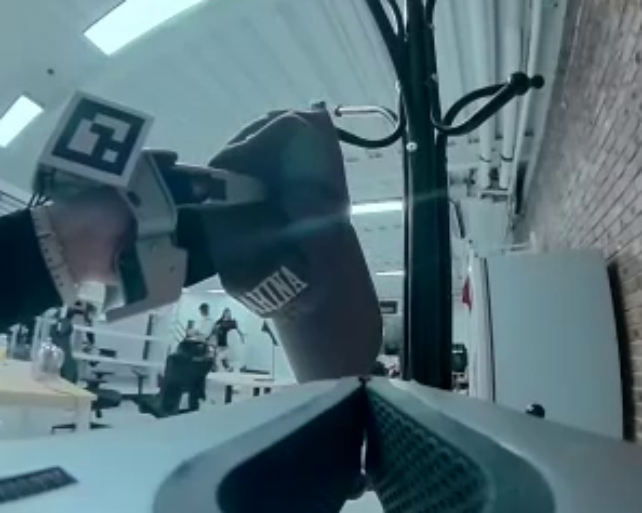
the spot at 178,371 rearward offset from the spot at 565,239 ... 1.20 m.
point-to-point distance the spot at 528,340–the cap at 303,226 ... 1.17 m.
farther from camera (the spot at 379,169 vs the cap at 303,226) ... The spot at 379,169.
spatial distance the spot at 178,371 to the spot at 375,81 ... 2.97 m.
the spot at 375,81 depth (from camera) ... 2.13 m.
straight-line distance the spot at 379,169 to the spot at 565,239 ... 1.83 m.
the spot at 619,239 depth ... 0.98 m.
